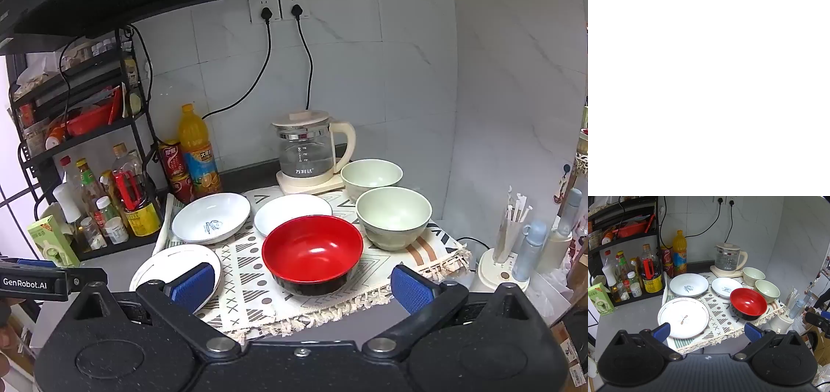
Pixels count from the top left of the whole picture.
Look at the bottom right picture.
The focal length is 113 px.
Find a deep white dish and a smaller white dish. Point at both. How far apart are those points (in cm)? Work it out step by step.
Deep white dish: pixel (688, 285), depth ≈ 59.3 cm
Smaller white dish: pixel (725, 287), depth ≈ 60.1 cm
Gap in the image plane ≈ 19.3 cm
Depth gap = 60.1 - 59.3 = 0.8 cm
Straight-line distance = √(gap in the image plane² + depth gap²) = √(19.3² + 0.8²) = 19.3 cm
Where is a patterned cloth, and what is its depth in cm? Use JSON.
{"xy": [718, 316], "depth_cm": 45.3}
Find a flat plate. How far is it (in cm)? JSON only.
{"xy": [683, 317], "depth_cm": 42.7}
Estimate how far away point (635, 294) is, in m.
0.465
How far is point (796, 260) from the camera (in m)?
0.783
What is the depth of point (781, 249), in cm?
89.6
